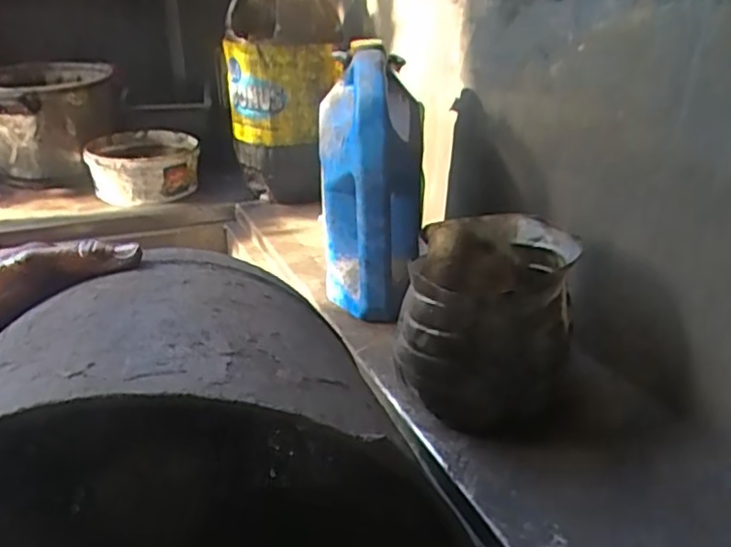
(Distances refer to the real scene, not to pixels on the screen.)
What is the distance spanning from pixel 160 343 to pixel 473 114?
1.975 ft

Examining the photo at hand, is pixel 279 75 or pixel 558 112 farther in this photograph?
pixel 279 75

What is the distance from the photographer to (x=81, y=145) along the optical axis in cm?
117.6

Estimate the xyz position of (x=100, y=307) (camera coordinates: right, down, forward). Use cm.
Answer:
(-14.5, 1.9, 35.0)

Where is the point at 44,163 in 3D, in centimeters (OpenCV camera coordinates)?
(-59.1, -20.2, 117.9)

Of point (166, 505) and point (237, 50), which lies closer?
point (166, 505)

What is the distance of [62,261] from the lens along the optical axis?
416 mm

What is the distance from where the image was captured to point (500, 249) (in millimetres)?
672

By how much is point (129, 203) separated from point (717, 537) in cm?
100.4

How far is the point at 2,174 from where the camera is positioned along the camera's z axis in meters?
1.235

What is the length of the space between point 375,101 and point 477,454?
38.2 cm

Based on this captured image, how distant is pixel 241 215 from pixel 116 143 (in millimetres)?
303

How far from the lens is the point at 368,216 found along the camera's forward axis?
692mm

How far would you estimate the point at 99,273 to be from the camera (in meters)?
0.420

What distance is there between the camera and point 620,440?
1.965 feet

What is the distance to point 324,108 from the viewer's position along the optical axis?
75.3 centimetres

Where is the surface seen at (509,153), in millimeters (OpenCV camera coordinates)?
(181, -151, 809)

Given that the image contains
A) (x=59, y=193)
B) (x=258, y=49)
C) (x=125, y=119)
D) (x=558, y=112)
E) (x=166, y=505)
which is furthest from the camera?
(x=125, y=119)

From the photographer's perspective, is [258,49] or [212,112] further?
[212,112]

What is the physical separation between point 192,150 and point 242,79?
8.08 inches

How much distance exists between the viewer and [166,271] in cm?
42.6

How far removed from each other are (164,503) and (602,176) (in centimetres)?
57.5

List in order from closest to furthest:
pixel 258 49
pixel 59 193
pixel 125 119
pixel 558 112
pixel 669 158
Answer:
pixel 669 158 < pixel 558 112 < pixel 258 49 < pixel 59 193 < pixel 125 119
